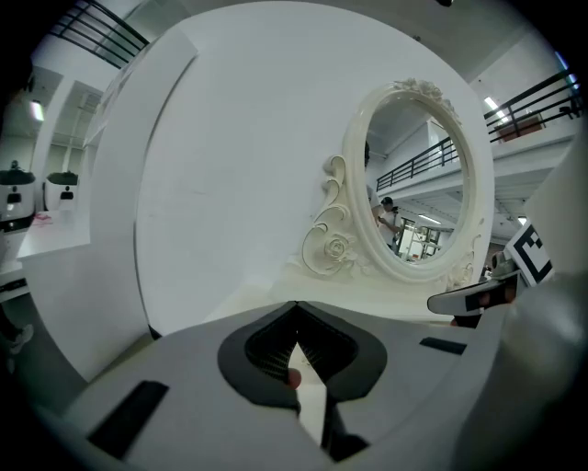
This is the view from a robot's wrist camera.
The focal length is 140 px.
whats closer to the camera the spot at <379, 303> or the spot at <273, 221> The spot at <379, 303>
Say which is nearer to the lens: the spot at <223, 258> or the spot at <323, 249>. The spot at <323, 249>
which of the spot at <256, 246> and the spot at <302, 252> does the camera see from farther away The spot at <256, 246>
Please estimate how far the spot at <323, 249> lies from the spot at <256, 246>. 19.7 centimeters
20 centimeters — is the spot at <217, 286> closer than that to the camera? No
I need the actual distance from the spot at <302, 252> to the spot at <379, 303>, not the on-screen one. 22.8 centimeters
